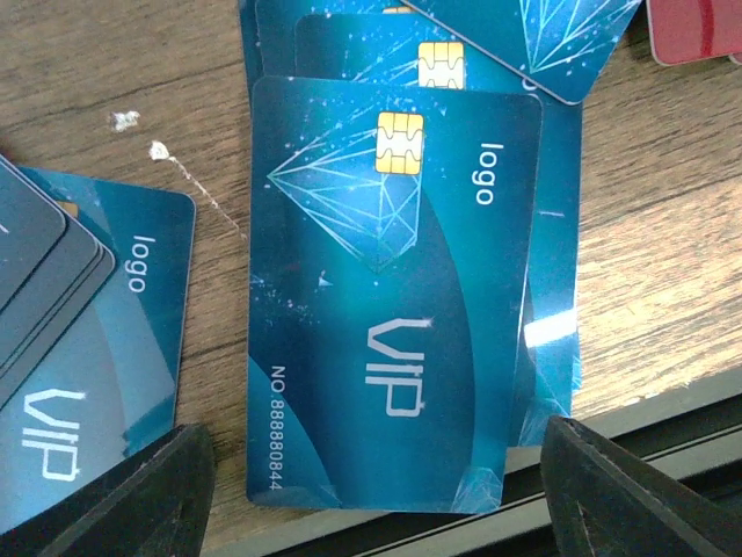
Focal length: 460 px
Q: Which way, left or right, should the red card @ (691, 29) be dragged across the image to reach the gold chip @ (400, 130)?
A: left
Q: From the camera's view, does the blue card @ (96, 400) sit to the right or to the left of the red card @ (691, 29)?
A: left
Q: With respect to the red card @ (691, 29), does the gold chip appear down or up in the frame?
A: down
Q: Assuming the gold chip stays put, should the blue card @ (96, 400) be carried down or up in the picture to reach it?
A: up
